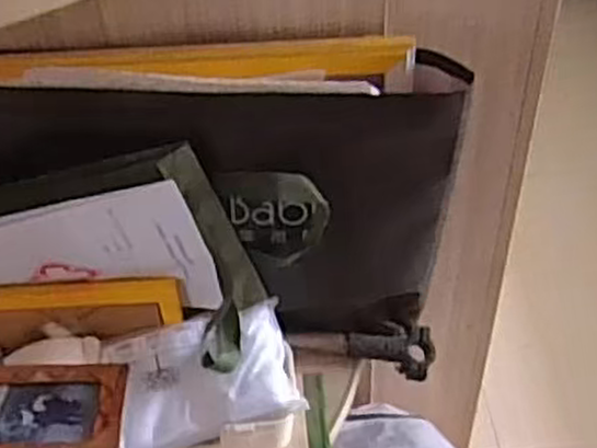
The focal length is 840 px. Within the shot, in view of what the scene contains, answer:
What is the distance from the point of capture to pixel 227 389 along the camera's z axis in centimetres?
77.2

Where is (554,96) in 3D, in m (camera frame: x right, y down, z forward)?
(0.564, -0.279, 1.874)

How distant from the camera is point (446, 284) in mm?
1028

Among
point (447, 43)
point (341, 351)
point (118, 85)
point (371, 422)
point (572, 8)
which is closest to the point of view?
point (118, 85)

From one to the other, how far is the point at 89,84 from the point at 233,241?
0.189m

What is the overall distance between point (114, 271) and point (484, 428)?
1064mm

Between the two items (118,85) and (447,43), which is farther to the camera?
(447,43)

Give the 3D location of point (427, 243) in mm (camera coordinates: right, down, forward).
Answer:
(123, 19, 803)

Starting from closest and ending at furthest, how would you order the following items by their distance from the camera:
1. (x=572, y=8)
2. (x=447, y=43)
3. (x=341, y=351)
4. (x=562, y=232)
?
(x=447, y=43) < (x=341, y=351) < (x=562, y=232) < (x=572, y=8)

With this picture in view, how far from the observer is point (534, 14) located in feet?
2.515

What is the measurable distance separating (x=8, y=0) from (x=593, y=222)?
156.8 centimetres

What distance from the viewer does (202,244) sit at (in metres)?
0.741

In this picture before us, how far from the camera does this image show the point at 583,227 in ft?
5.764

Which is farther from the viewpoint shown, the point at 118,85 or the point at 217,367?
the point at 217,367

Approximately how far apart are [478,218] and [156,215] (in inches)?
16.09

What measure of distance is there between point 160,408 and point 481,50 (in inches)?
17.66

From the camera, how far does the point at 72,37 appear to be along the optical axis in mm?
742

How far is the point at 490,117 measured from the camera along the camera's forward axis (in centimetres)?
85.2

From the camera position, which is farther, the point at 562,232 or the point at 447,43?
the point at 562,232

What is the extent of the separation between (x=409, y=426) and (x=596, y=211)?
0.911m

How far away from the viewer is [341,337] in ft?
2.939

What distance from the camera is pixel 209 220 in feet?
2.429

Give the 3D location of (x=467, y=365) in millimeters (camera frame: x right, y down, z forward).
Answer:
(224, 188, 1112)
